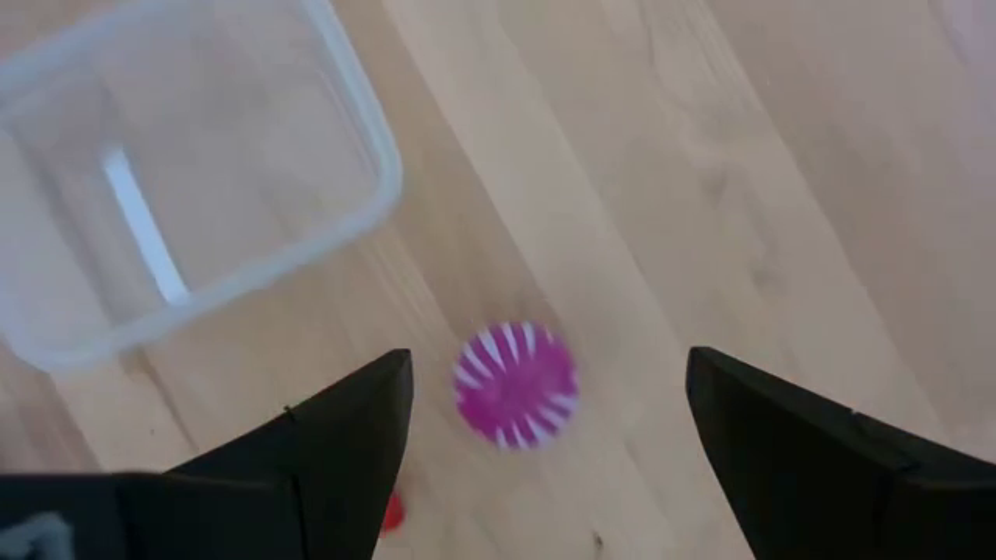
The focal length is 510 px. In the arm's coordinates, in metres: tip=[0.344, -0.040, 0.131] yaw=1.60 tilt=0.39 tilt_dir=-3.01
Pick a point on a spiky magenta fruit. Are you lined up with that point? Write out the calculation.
Spiky magenta fruit: at (517, 385)
Where the gripper would land: (534, 333)
Gap right in the image ≈ -0.007 m
Gap up in the image ≈ -0.022 m
Image right, in the arm's axes = (cos(yaw), sin(yaw)) = (cos(1.60), sin(1.60)) = (-0.029, 1.000)
Image up, in the arm's axes = (-sin(yaw), cos(yaw)) = (-1.000, -0.029)
Move = gap right × image right + gap up × image up = -0.007 × (-0.029, 1.000) + (-0.022) × (-1.000, -0.029) = (0.022, -0.006) m
Goal = tip + move = (0.344, -0.040) + (0.022, -0.006) = (0.366, -0.046) m
Length of the move = √(0.022² + (-0.006)²) = 0.023 m
Lined up (within 0.02 m)? 0.023 ≥ 0.02, so no
